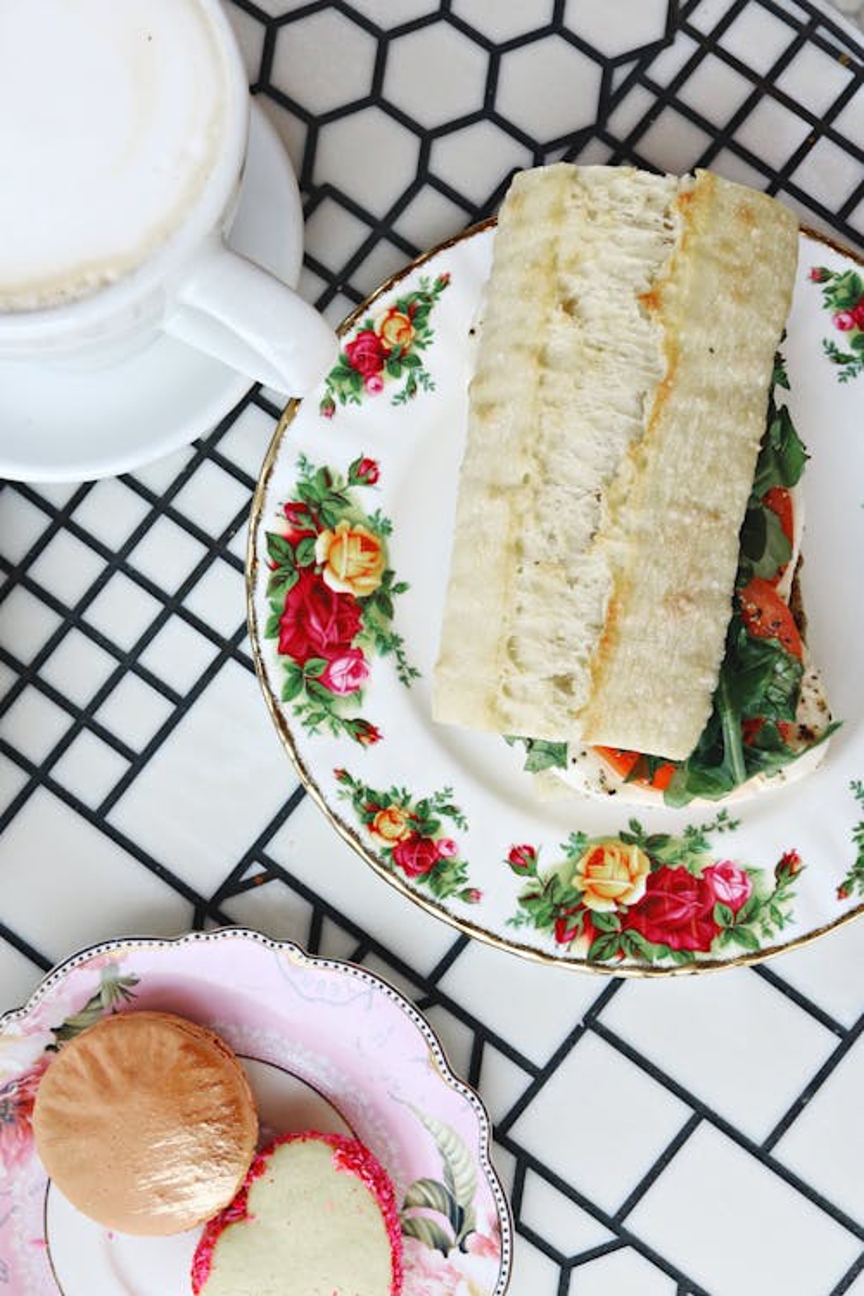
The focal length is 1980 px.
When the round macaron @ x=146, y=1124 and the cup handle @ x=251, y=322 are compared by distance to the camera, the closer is the cup handle.
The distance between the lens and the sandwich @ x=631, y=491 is 19.4 inches.
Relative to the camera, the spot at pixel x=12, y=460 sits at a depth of 19.4 inches.
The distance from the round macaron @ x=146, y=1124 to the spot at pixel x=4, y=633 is 5.7 inches.
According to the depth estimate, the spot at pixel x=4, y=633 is 22.6 inches from the camera.
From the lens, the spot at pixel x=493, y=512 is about 19.8 inches away.
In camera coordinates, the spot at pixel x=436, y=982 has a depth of 22.5 inches.
